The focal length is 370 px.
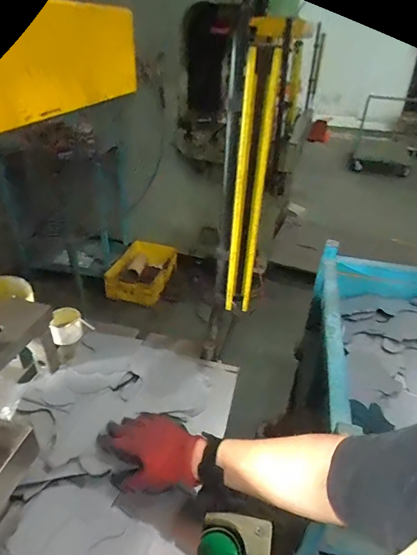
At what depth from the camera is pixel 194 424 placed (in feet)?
2.064

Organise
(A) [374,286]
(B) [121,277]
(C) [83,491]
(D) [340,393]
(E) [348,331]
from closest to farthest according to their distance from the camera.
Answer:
(C) [83,491], (D) [340,393], (E) [348,331], (A) [374,286], (B) [121,277]

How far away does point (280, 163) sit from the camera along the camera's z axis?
6.871ft

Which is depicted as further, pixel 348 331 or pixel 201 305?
pixel 201 305

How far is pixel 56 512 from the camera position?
0.491 meters

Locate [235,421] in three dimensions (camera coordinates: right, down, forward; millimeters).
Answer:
(173, 915, 2341)

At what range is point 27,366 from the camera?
2.380 ft

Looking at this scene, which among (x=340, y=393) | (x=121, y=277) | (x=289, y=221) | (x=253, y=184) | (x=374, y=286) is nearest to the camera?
(x=253, y=184)

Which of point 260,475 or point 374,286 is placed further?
point 374,286

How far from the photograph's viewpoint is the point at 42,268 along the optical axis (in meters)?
2.718

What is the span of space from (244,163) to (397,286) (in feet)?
2.470

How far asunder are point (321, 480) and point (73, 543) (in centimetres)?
32.3

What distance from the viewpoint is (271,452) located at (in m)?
0.443

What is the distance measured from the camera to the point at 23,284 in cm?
77.7

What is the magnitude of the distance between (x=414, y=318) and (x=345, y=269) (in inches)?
9.60

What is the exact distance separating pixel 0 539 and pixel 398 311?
106.6cm

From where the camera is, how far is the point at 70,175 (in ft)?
7.242

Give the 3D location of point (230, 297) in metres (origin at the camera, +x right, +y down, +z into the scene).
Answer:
(0.048, 0.044, 0.805)

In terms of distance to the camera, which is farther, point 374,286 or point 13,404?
point 374,286

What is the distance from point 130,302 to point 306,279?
119.6 cm

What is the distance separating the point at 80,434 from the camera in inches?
22.80

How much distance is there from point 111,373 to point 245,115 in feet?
1.697

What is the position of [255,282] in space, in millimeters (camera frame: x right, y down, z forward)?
(286, 33, 2236)
